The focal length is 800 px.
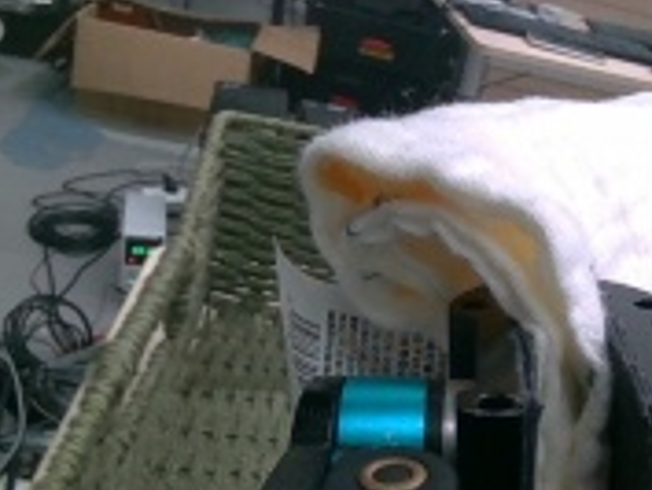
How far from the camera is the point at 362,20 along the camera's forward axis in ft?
9.319

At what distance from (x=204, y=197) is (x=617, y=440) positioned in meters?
0.314

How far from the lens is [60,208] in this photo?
2.112 m

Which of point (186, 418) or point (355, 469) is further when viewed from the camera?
point (186, 418)

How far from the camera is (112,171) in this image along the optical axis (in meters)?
2.364

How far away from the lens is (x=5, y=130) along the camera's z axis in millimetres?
2500

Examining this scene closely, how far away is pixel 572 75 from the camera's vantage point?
1.551m

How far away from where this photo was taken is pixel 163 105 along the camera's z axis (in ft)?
8.787

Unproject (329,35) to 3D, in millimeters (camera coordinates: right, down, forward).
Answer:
(27, -724, 2888)

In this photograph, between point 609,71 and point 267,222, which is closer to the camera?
point 267,222

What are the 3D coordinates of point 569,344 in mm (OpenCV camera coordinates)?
(30, 12, 95)

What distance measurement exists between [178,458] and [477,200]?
296 millimetres

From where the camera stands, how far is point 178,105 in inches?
104.39

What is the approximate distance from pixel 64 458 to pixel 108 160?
2.288 metres

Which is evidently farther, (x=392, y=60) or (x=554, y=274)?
(x=392, y=60)

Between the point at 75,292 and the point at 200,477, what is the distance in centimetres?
149.3

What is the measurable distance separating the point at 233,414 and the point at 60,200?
1.868 metres

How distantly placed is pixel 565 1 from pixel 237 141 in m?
2.193

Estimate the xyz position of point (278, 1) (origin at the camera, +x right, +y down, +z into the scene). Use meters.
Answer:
(-0.152, -0.860, 3.009)

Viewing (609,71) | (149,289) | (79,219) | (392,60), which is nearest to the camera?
(149,289)

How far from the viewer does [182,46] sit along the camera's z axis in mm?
2581

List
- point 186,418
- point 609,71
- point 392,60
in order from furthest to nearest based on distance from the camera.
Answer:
point 392,60 > point 609,71 > point 186,418

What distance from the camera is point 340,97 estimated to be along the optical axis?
296.4 centimetres
